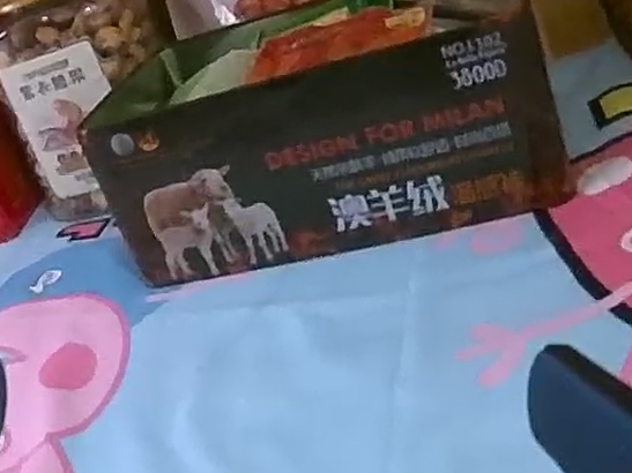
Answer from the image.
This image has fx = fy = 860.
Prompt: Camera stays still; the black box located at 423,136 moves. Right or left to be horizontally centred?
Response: Left

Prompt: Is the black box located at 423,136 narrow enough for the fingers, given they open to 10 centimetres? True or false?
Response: False

